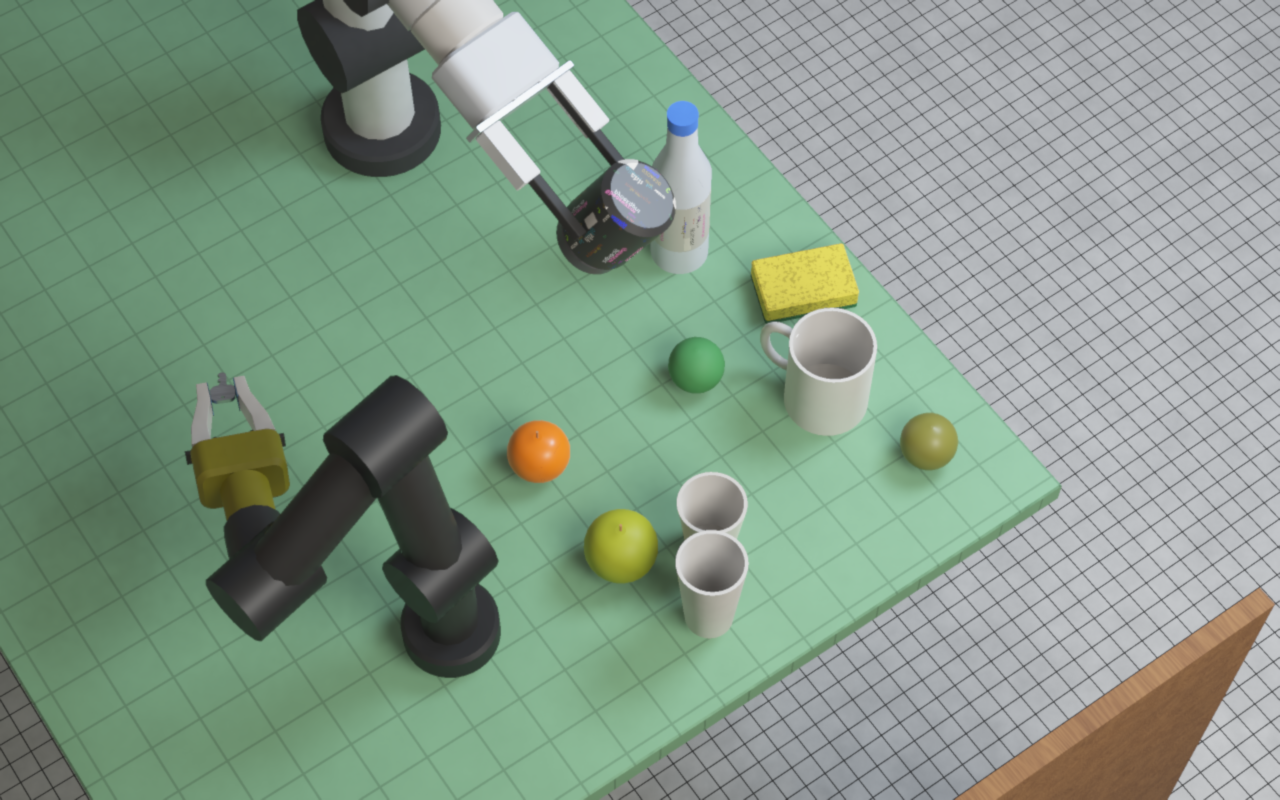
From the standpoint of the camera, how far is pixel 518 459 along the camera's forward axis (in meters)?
2.210

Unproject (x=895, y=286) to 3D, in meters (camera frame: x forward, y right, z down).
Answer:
(3.161, 0.352, -0.157)

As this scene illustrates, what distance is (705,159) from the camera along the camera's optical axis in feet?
7.401

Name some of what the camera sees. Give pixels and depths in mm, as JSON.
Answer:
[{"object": "key", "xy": [222, 391], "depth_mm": 2163}]

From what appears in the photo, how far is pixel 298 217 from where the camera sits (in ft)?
7.909

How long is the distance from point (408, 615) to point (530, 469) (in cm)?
18.8

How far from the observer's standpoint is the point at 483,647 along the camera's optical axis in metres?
2.122

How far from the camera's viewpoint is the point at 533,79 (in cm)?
196.6

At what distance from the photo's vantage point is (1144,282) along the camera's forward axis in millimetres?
3164

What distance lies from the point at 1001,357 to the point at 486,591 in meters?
1.167

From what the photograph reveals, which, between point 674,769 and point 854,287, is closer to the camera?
point 854,287

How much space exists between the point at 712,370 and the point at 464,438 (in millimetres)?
255

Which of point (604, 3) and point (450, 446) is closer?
point (450, 446)

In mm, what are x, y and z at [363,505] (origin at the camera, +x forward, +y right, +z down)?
(1911, -231, 88)

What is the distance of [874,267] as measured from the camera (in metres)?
3.177

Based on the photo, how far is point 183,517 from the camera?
223.0cm

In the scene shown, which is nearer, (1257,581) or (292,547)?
(292,547)

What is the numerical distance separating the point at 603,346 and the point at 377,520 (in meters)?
0.295
